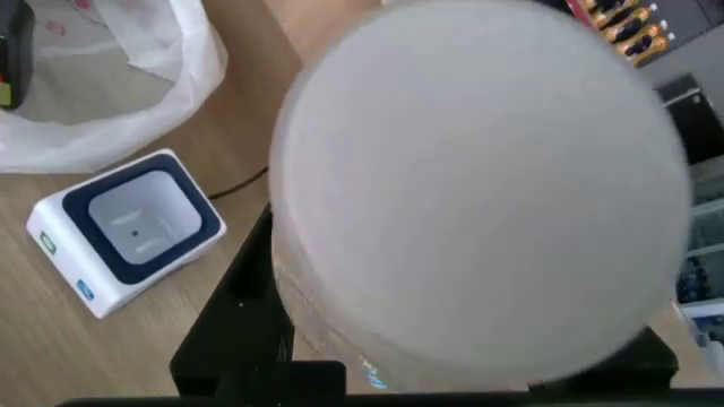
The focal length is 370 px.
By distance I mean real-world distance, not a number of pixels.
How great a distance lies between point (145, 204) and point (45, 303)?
108 mm

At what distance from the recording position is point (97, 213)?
283 millimetres

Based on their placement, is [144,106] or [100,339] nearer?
[100,339]

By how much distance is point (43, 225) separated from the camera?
0.899 feet

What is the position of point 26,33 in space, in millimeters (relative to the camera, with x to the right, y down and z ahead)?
(-250, -126, 272)

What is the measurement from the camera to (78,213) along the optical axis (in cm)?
27.6

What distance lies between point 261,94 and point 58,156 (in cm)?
28.6

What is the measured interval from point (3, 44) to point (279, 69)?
34.9cm

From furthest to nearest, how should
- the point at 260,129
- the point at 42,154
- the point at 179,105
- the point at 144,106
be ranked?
the point at 260,129, the point at 144,106, the point at 179,105, the point at 42,154

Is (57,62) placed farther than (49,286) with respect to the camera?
Yes

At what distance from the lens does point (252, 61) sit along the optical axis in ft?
1.76

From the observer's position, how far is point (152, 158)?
0.32 meters

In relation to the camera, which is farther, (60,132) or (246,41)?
(246,41)

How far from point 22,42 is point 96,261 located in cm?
17.0

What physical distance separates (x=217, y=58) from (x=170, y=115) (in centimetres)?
10.6

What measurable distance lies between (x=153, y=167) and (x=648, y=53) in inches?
84.00

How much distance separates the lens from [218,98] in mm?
468

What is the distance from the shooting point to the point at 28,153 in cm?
26.5

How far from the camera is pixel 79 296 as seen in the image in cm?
30.5

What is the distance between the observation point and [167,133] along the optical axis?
40.6 cm

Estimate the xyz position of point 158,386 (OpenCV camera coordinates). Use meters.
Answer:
(-0.178, 0.162, 0.319)

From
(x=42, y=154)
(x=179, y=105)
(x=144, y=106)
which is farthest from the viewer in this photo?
(x=144, y=106)

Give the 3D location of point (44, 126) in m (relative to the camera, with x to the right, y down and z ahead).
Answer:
(-0.241, -0.058, 0.277)
